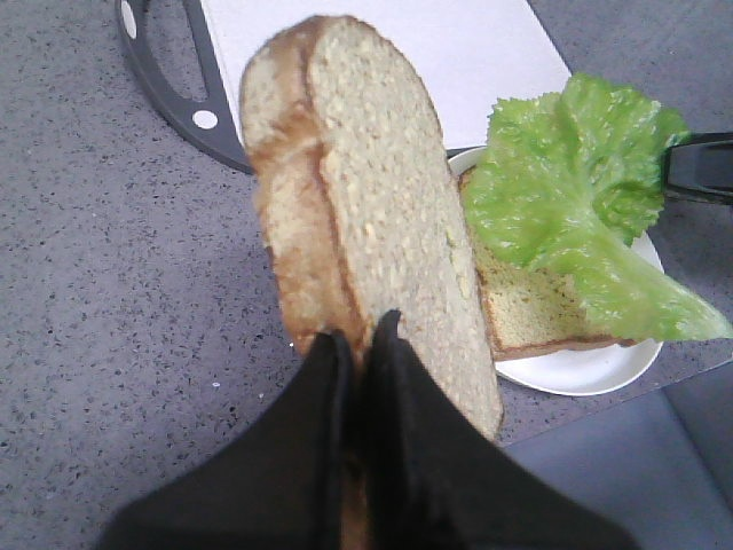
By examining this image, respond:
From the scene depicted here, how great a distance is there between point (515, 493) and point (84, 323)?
0.286 m

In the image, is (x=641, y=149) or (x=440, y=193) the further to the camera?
(x=641, y=149)

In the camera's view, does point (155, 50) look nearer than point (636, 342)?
No

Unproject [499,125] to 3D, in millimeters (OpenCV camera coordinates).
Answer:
(77, -72, 326)

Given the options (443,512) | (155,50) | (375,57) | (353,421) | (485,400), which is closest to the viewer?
(443,512)

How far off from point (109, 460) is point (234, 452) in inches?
9.23

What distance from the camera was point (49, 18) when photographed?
39.2cm

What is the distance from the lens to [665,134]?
0.317m

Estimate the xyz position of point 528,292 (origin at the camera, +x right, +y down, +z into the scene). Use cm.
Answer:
(10.0, 2.7, 35.0)

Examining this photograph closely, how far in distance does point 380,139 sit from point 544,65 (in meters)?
0.401

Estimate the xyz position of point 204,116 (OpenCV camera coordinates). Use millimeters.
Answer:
(-109, -89, 375)

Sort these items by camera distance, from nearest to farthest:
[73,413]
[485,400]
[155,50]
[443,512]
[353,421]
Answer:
[443,512]
[353,421]
[485,400]
[73,413]
[155,50]

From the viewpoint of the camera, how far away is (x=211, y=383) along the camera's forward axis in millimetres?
300

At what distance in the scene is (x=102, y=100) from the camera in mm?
369

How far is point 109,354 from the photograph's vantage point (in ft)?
0.963

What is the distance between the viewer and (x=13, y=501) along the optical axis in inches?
9.95

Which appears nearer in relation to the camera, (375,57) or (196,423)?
(375,57)

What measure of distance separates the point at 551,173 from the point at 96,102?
0.289 meters

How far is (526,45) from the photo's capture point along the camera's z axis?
0.506 metres

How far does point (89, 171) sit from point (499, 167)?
0.246 metres

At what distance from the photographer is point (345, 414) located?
10.0 cm

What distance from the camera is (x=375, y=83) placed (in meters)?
0.156

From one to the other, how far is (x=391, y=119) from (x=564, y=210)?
18.4cm
